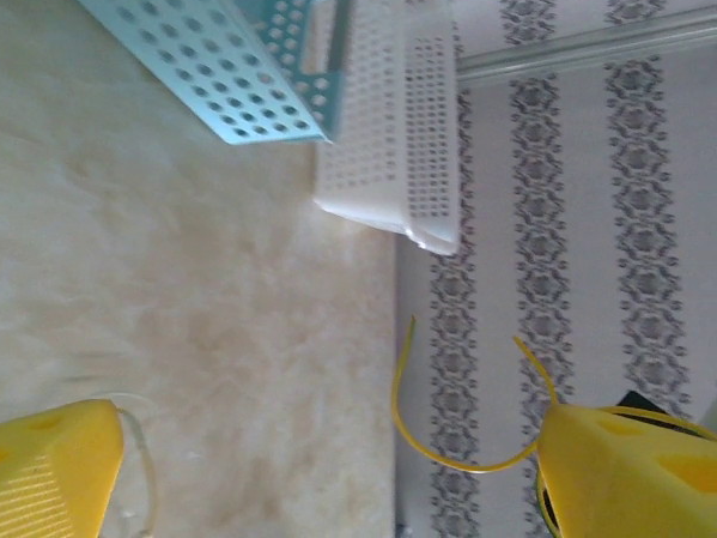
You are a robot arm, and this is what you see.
the white basket at (388, 177) distance along gripper axis: 32.3 centimetres
jaw tips to the blue basket at (218, 29) forward along the tool axis: 18.8 centimetres
the white basket at (388, 177) left/right from fingers: right 5.0 centimetres
required lateral move for the blue basket at (218, 29): left
